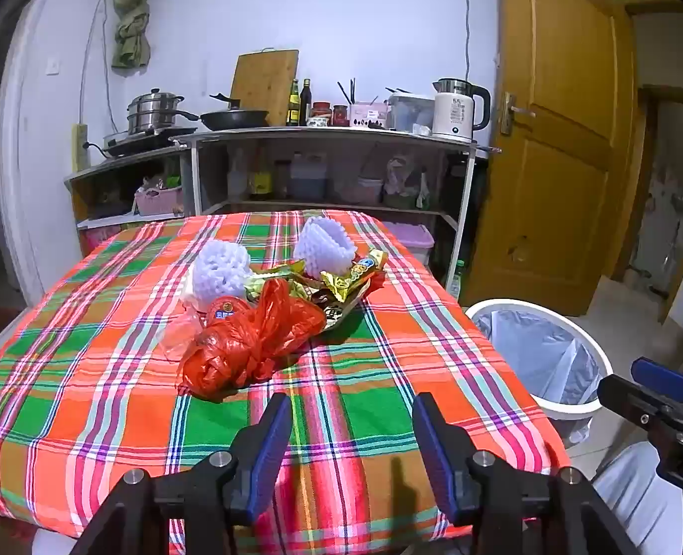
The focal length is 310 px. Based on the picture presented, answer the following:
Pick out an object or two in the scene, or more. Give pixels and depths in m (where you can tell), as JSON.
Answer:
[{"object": "white foam net", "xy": [222, 271]}, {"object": "plaid tablecloth", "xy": [110, 370], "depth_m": 0.197}, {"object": "woven plaid cloth", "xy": [110, 410], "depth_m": 0.160}, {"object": "red plastic bag", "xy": [254, 343], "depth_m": 0.198}]

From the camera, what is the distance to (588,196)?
1045mm

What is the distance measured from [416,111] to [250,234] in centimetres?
95.8

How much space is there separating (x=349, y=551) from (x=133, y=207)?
1373 millimetres

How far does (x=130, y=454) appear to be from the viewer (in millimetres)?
134

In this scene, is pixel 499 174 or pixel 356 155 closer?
pixel 499 174

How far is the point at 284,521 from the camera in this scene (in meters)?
0.12

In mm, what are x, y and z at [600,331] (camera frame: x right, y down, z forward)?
(1409, 237, 1207)

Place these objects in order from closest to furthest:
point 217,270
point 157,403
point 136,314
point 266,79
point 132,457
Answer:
1. point 132,457
2. point 157,403
3. point 217,270
4. point 136,314
5. point 266,79

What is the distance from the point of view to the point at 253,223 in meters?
0.56

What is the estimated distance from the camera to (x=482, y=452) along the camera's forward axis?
6.9cm

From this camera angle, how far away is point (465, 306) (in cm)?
131.4

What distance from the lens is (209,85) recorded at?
123.7 cm

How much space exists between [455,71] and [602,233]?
3.532ft

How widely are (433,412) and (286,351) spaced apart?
146mm

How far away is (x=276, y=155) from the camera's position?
1.30m

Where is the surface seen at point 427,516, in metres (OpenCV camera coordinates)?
(0.049, 0.136, 0.131)
